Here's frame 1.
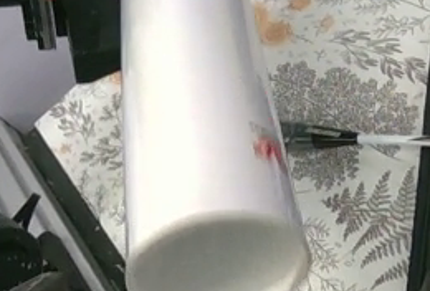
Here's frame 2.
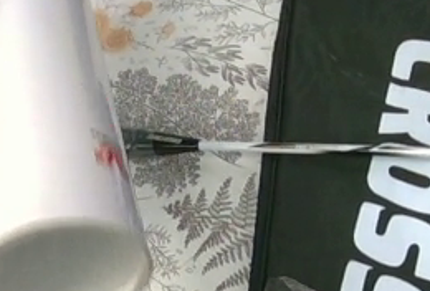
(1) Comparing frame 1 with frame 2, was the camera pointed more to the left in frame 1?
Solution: Yes.
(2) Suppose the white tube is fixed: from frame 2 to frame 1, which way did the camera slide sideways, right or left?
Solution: Left.
